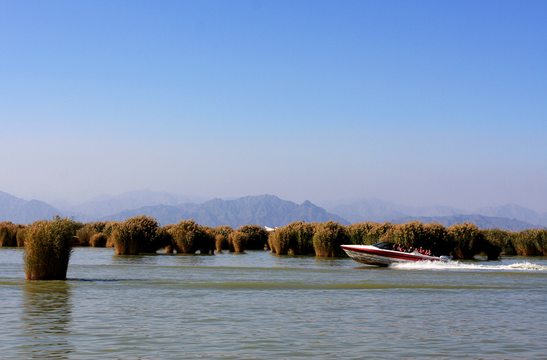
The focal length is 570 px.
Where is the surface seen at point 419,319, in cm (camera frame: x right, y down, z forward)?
(387, 369, 1525)

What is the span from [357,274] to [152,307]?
16208 millimetres

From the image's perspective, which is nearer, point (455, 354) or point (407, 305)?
point (455, 354)

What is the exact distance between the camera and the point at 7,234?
63375 mm

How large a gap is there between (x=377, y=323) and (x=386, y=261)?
2319cm

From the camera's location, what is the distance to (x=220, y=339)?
40.0 ft

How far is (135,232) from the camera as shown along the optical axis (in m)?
46.3

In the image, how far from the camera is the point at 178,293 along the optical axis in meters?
20.4

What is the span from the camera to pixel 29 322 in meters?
13.8

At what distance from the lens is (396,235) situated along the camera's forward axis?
4572cm

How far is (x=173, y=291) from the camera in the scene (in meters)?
21.0

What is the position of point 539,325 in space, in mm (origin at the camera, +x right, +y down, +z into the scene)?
(6652, 3629, 14359)

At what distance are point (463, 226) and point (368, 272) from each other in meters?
19.9

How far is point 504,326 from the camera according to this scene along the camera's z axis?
555 inches

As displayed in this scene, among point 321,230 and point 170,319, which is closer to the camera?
point 170,319

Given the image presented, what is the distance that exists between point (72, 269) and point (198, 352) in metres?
21.4

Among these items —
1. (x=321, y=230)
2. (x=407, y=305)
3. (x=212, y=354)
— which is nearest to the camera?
(x=212, y=354)

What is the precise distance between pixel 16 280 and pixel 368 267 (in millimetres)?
21940

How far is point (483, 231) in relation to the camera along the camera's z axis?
55562mm

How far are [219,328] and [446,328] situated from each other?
544cm

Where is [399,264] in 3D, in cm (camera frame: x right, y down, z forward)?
(809, 542, 3688)

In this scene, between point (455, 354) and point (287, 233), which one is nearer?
point (455, 354)

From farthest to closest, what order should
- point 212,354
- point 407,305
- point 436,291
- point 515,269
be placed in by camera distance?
point 515,269, point 436,291, point 407,305, point 212,354
